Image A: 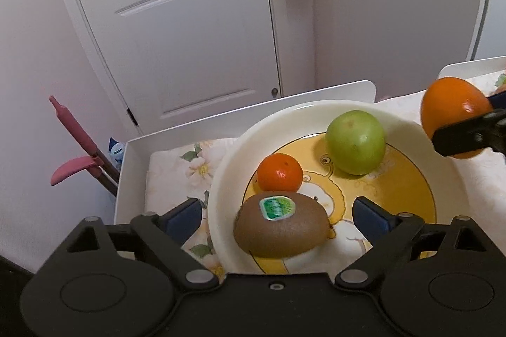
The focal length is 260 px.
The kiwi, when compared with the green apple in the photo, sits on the left.
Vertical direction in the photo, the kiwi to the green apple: up.
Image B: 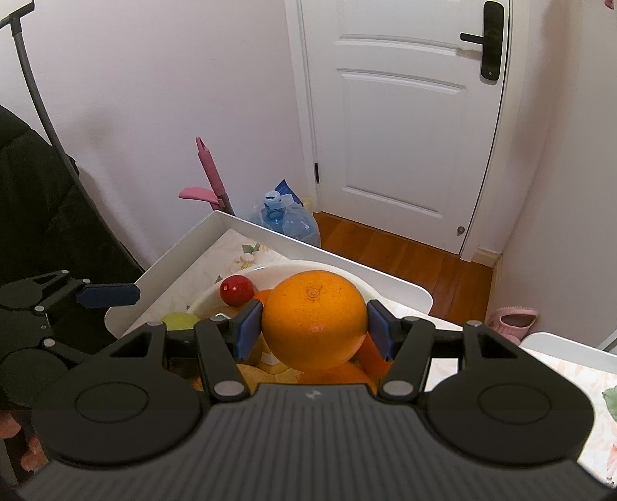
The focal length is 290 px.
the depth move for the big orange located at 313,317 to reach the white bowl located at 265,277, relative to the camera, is farther
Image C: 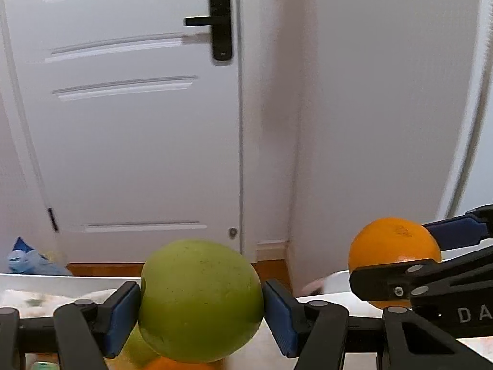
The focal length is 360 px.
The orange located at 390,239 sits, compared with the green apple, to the right in the photo.
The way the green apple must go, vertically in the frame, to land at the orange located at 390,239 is up.
